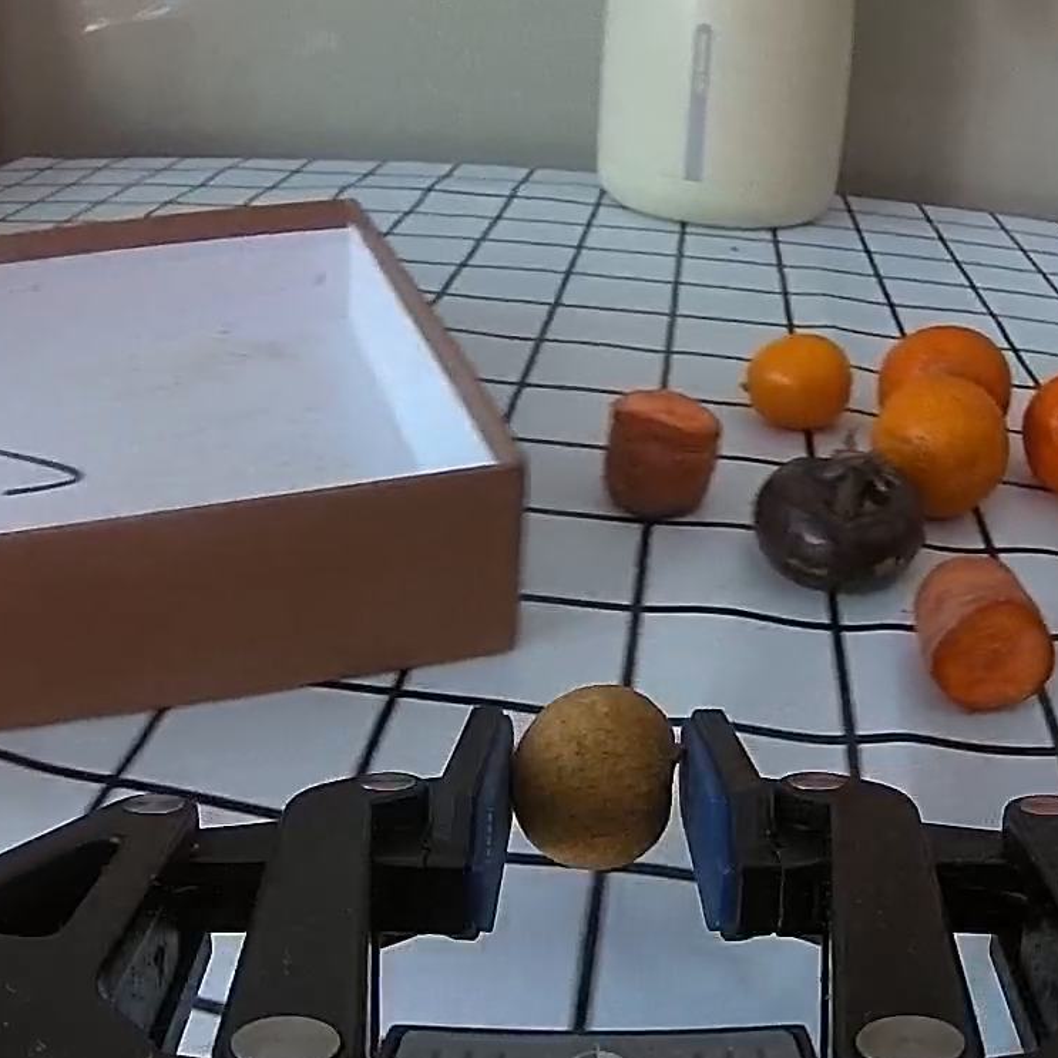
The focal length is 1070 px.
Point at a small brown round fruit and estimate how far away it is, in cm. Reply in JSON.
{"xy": [594, 796], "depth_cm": 12.6}
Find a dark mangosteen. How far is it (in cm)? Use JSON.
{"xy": [835, 520], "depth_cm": 24.6}
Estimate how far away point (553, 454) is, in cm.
31.3
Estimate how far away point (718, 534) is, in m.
0.277
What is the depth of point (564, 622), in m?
0.242
